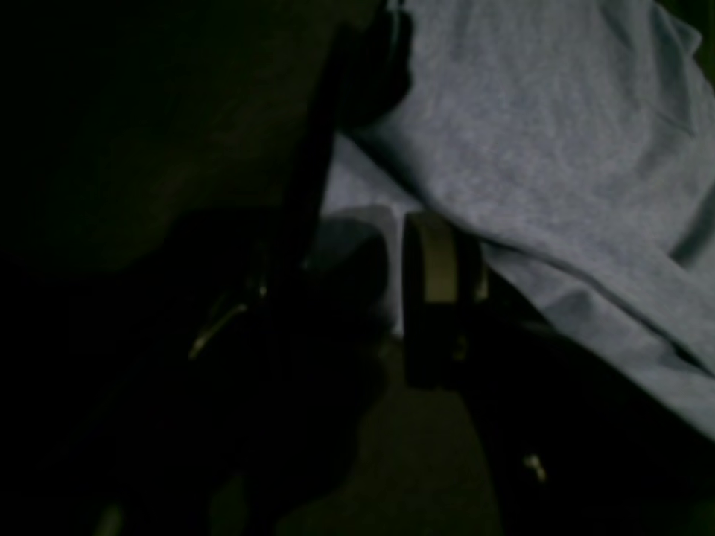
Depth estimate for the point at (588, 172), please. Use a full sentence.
The distance from the camera to the point at (588, 172) is 20.3 cm.
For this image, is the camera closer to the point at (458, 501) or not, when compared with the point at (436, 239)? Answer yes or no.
No
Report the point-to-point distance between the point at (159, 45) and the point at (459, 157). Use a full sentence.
The segment joining the point at (159, 45) and the point at (459, 157) has a length of 8.8 cm.
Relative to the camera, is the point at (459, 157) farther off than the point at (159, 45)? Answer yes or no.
Yes
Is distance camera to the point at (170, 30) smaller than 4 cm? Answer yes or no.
No
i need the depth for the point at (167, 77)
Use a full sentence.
The depth at the point at (167, 77) is 9.6 cm.
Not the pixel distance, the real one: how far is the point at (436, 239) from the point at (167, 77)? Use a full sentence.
A straight line from the point at (436, 239) to the point at (167, 77) would be 7.4 cm long.
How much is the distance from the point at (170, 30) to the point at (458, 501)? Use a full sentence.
The distance of the point at (170, 30) from the point at (458, 501) is about 15.9 cm.
